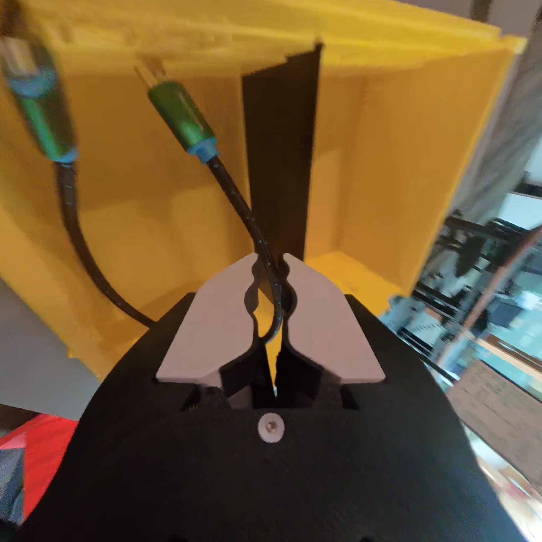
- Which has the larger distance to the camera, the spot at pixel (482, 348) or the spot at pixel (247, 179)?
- the spot at pixel (482, 348)
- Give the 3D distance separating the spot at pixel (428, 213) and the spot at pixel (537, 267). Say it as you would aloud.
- three thousand sixty-three millimetres
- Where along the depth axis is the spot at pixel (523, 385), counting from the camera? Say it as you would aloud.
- four thousand two hundred thirteen millimetres
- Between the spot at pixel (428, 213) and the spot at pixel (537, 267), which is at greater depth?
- the spot at pixel (537, 267)
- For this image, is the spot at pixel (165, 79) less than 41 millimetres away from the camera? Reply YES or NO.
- NO
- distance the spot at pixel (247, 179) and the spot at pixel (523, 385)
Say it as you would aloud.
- six thousand five hundred sixty-six millimetres
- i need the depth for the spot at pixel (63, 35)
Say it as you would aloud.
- sixty-nine millimetres
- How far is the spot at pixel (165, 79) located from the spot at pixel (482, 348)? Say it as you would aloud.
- five thousand nine hundred twenty-seven millimetres
